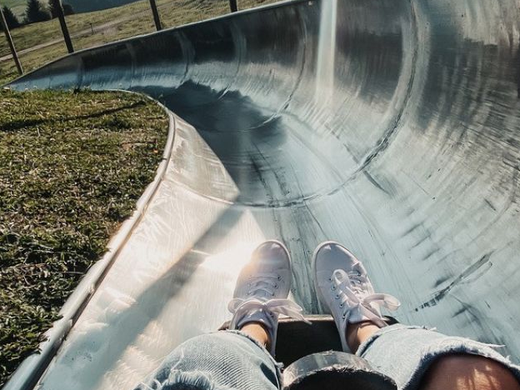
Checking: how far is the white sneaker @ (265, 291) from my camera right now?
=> 101.0 cm
